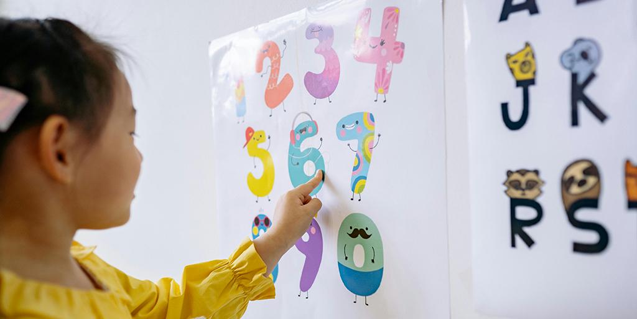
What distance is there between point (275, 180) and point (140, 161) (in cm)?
22

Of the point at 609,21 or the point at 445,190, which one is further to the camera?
the point at 445,190

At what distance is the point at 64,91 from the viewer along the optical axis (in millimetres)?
422

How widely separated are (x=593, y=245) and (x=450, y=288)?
0.16 meters

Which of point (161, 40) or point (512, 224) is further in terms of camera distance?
point (161, 40)

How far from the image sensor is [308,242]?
2.13 feet

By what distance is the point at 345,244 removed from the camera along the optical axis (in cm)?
60

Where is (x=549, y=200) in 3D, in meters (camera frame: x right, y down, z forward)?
(0.22, 0.04, 0.43)

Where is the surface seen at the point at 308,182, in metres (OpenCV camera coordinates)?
(-0.01, 0.03, 0.63)

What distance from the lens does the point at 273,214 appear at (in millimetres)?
688

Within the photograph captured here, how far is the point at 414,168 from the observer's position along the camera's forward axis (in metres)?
0.53

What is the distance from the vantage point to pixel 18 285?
1.33 feet

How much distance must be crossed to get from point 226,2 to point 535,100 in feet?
1.80

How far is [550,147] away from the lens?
1.40ft

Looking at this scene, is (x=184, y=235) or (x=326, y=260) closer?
(x=326, y=260)

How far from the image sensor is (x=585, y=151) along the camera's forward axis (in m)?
0.41

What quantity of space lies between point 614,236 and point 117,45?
0.54 metres

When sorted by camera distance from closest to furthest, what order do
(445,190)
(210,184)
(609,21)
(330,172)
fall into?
(609,21)
(445,190)
(330,172)
(210,184)

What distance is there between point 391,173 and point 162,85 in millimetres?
597

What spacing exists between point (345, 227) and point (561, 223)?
26 centimetres

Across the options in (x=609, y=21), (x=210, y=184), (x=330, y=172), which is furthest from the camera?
(x=210, y=184)

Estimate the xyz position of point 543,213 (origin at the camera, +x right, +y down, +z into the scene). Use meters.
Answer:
(0.21, 0.05, 0.43)

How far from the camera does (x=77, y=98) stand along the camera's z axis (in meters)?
0.43
